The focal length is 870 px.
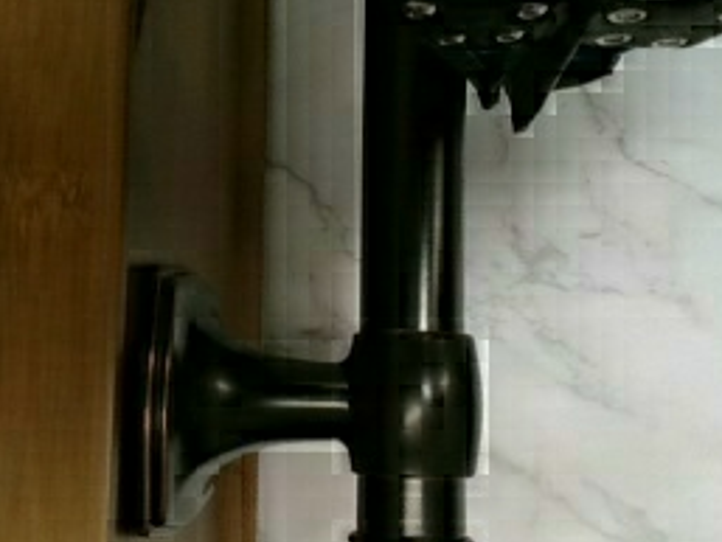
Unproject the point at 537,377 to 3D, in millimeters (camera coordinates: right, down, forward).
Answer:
(55, 33, 274)

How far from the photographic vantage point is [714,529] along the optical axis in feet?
0.882

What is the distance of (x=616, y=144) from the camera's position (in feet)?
0.922

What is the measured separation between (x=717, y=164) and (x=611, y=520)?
4.61 inches

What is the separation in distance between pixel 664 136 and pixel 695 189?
2.0cm

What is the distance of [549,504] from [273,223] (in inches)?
4.77

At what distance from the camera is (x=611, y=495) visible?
10.64 inches

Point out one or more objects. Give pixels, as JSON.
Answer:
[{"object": "handle", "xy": [414, 400]}]

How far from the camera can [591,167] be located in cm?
28.0

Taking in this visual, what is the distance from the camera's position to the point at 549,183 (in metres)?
0.280

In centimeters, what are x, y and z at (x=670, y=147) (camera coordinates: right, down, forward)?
(9.9, -4.0, 28.1)

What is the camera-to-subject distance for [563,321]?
275mm

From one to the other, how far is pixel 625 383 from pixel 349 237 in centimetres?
9.7

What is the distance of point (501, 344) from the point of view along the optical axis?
0.275 meters

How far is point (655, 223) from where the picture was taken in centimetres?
27.9
